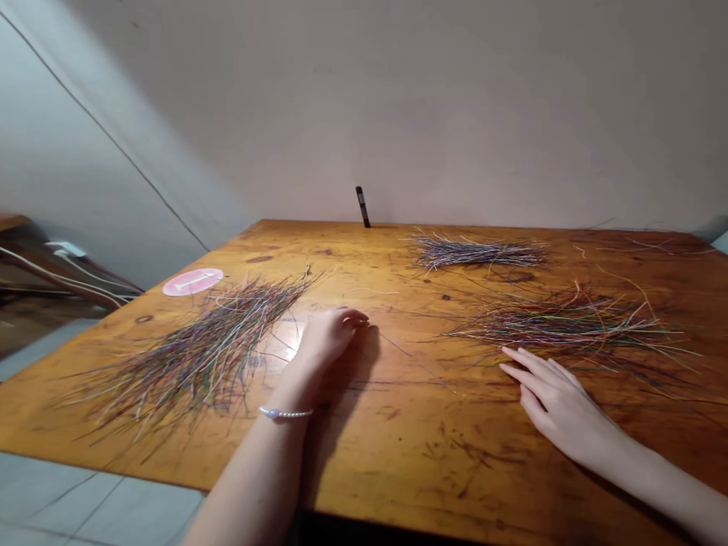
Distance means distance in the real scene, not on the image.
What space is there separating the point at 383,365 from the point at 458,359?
0.103 m

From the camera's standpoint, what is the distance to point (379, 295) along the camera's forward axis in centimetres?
44.5

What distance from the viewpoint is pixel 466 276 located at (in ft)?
1.480

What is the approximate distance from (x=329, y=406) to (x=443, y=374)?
14.7 centimetres

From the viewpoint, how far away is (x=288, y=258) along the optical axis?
603 millimetres

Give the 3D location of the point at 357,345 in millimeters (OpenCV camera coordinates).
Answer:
(-9, 142, 360)

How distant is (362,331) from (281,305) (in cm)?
17.0

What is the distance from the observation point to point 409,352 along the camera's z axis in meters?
0.331

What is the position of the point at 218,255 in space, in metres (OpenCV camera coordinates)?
(-0.346, -0.057, 0.662)

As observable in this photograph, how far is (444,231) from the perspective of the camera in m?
0.620

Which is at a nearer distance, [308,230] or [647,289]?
[647,289]

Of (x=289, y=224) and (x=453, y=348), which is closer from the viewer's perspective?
(x=453, y=348)

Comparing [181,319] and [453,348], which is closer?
[453,348]

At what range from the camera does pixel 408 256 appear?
1.776 ft

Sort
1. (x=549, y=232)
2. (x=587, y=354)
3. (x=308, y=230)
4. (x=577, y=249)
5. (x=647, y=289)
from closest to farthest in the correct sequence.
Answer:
(x=587, y=354), (x=647, y=289), (x=577, y=249), (x=549, y=232), (x=308, y=230)

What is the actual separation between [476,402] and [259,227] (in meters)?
0.768

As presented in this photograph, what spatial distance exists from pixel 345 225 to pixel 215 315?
0.429 meters

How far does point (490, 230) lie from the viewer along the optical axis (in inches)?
23.50

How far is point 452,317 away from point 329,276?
274 mm

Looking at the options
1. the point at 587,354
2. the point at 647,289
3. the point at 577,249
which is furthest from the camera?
the point at 577,249

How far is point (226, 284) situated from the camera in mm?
539

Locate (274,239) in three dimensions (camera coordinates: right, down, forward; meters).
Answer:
(-0.232, -0.119, 0.696)

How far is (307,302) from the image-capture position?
17.99 inches
